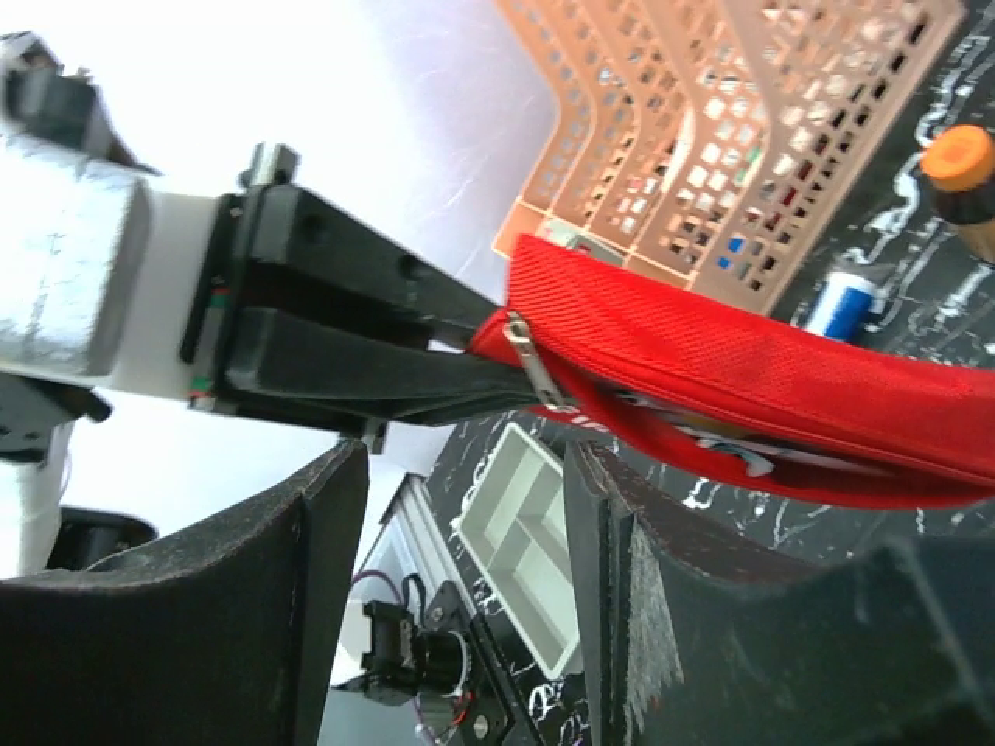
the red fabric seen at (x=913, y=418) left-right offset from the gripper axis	right: 121mm
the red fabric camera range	164mm
